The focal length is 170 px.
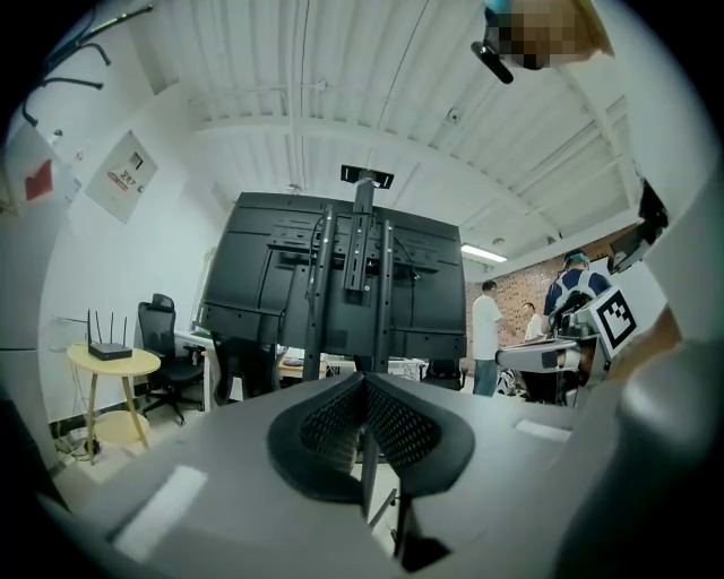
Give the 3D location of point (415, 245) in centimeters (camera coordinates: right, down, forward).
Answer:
(21.3, -17.9, 64.4)

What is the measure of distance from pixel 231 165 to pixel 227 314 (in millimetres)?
2400

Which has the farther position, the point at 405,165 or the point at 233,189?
the point at 233,189

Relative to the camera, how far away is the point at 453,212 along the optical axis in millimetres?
2314

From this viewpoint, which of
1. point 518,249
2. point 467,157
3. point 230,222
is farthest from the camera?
point 518,249

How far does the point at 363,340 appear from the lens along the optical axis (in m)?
0.580

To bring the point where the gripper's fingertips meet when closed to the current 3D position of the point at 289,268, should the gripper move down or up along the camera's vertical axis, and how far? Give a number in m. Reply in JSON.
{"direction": "up", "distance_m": 0.143}

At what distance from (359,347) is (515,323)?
3.932 metres

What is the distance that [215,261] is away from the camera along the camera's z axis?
595 millimetres

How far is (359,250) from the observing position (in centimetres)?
59.8

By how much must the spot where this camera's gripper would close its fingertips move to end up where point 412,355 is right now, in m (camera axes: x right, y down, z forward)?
(0.181, 0.186, 0.492)

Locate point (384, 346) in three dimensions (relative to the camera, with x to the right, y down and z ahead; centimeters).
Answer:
(6.7, 16.2, 48.9)

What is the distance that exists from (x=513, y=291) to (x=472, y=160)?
2936 mm

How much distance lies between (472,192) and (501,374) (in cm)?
288.9

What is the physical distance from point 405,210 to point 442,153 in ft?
3.493

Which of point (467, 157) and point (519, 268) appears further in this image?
point (519, 268)

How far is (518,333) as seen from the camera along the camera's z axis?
2.710 m

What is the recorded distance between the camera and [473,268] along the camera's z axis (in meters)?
3.838

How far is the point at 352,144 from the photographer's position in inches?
58.53

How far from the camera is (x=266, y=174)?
1868 millimetres

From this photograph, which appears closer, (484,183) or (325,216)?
(325,216)

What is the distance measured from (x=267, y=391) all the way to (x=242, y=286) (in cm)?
81.7

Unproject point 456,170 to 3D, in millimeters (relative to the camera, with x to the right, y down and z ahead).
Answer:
(1042, -1333, 1509)

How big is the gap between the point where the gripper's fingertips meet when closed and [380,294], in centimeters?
42.8

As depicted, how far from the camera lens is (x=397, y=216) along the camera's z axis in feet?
2.582

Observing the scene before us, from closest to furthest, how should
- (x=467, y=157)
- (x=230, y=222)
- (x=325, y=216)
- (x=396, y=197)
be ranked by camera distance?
(x=325, y=216) → (x=230, y=222) → (x=467, y=157) → (x=396, y=197)

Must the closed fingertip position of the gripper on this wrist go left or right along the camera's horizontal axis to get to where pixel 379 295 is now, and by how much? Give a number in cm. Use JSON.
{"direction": "right", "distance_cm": 4.9}
